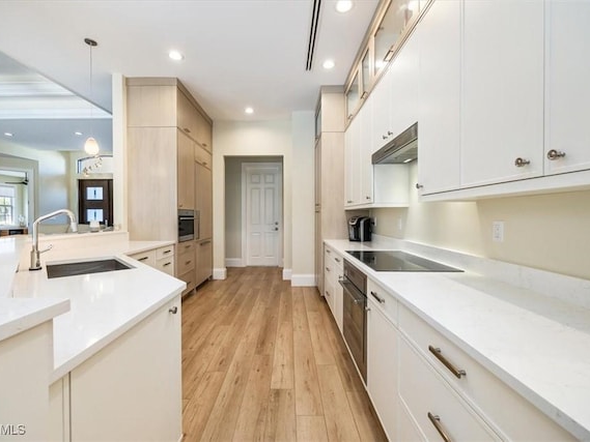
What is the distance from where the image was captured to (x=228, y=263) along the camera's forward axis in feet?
20.1

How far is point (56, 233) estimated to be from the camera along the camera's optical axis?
266 cm

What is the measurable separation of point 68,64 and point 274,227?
4.33 m

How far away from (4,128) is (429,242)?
6.80 meters

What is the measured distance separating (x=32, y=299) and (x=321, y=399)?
1755 millimetres

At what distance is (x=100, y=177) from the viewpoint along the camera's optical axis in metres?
3.47

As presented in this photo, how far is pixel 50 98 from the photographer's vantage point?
391cm

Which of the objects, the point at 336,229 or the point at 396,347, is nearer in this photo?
the point at 396,347

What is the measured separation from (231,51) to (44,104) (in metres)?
3.47

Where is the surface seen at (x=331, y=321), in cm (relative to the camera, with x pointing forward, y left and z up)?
(300, -41, -115)

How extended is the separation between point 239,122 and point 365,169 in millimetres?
3145

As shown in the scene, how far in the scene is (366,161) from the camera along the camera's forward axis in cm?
264

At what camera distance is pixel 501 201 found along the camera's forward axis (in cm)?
138

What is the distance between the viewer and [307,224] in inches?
171

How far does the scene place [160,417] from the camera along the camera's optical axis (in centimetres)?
105

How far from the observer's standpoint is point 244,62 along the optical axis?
3.05m

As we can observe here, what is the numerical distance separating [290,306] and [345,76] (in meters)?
3.08

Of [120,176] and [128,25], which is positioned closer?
[128,25]

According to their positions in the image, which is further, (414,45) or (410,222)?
(410,222)

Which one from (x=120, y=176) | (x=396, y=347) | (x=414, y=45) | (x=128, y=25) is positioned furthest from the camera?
(x=120, y=176)

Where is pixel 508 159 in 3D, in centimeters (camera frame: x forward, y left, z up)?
(97, -76, 22)

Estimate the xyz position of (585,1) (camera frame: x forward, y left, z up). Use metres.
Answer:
(0.73, -0.77, 0.58)

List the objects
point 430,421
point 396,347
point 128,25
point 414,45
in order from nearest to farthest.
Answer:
point 430,421
point 396,347
point 414,45
point 128,25
